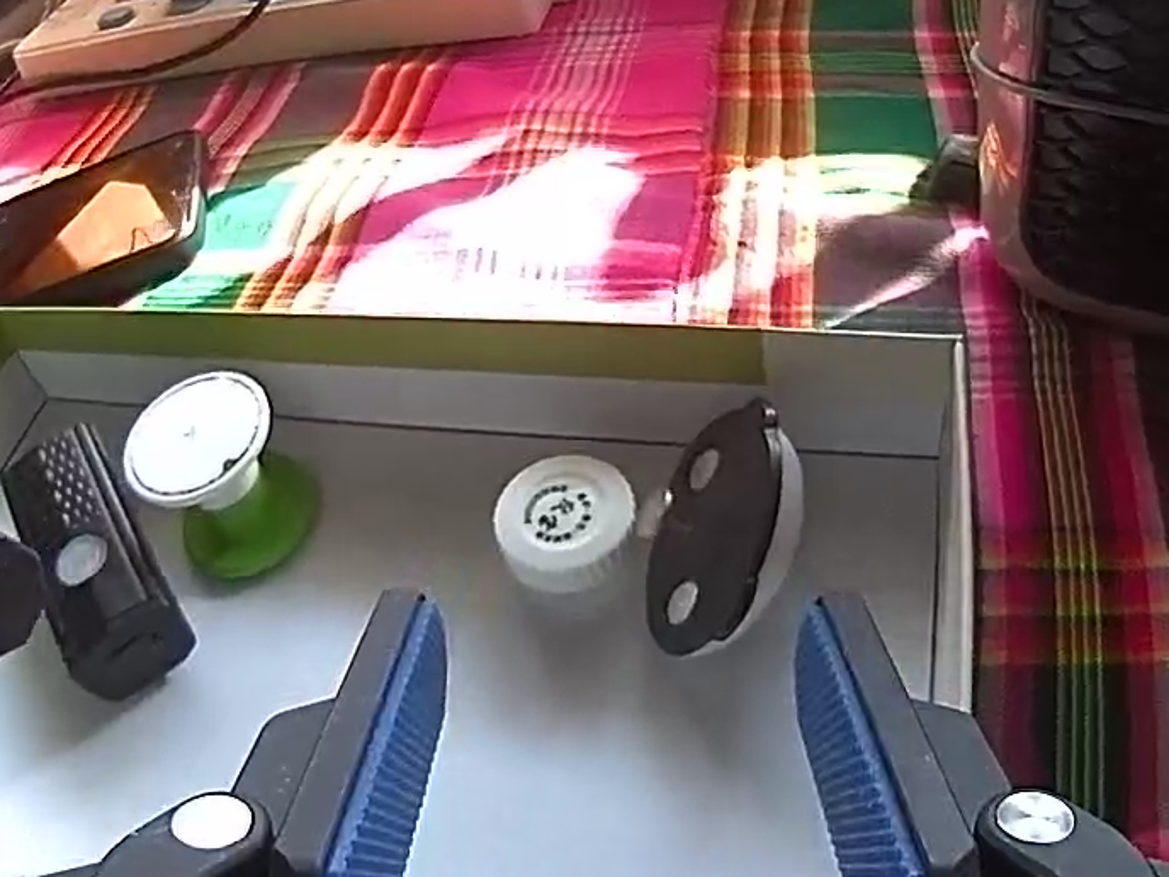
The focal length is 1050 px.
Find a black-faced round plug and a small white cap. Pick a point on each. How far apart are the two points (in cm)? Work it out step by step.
Black-faced round plug: at (721, 532), depth ≈ 17.6 cm
Small white cap: at (561, 526), depth ≈ 18.9 cm
Offset in the image plane ≈ 2.8 cm
Depth offset = 18.9 - 17.6 = 1.3 cm
Total distance = √(offset in the image plane² + depth offset²) = √(2.8² + 1.3²) = 3.1 cm
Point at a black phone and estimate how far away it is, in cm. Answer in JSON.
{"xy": [24, 254], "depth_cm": 30.8}
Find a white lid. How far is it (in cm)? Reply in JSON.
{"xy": [216, 466], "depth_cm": 19.5}
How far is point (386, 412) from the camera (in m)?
0.232
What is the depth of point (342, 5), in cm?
37.1
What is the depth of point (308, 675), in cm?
19.5
